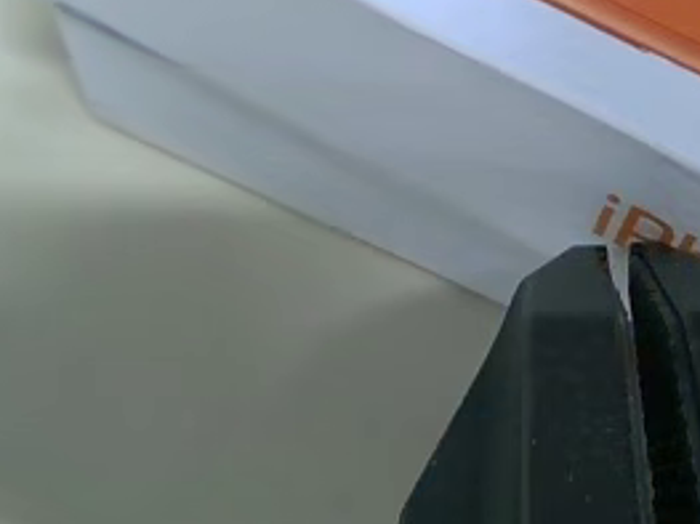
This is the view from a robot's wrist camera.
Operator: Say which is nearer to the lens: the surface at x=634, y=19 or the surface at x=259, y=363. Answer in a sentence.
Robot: That would be the surface at x=634, y=19.
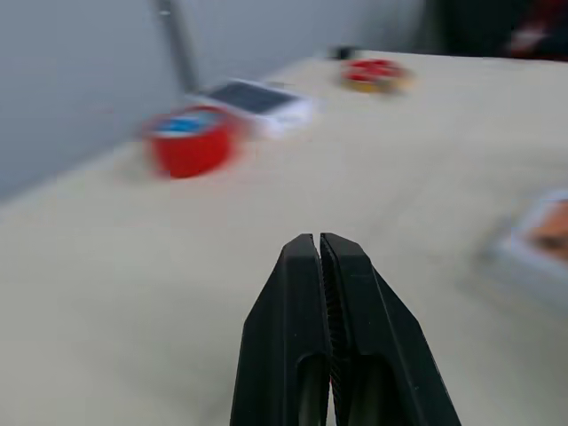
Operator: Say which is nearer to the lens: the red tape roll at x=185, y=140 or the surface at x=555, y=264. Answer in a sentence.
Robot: That would be the surface at x=555, y=264.
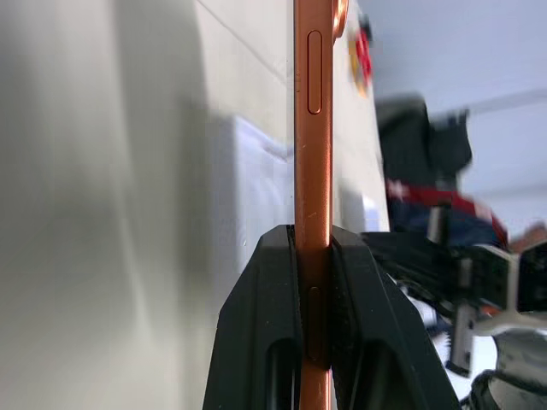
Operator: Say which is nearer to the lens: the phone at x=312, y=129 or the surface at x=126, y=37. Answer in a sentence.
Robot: That would be the phone at x=312, y=129.
